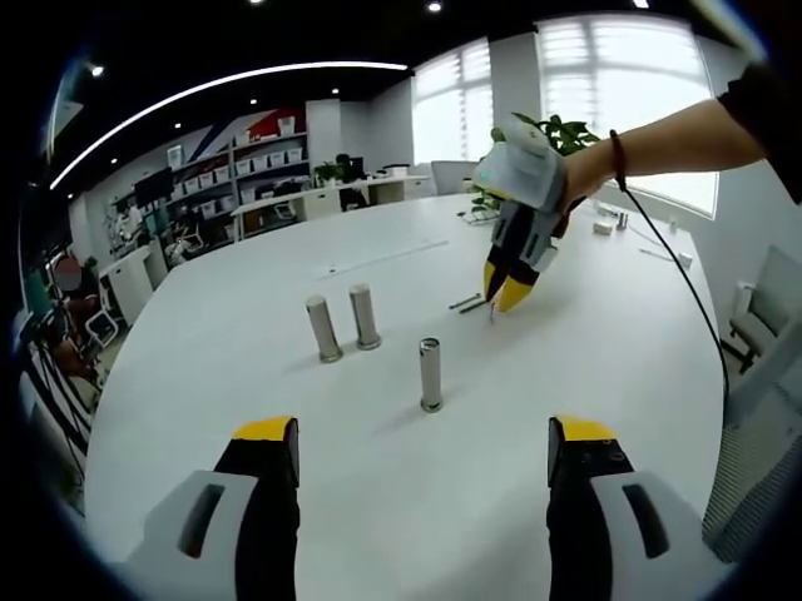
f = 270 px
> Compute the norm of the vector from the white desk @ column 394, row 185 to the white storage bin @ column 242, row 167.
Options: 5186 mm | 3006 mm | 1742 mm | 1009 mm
3006 mm
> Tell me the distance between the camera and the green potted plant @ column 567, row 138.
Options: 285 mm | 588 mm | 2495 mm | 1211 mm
588 mm
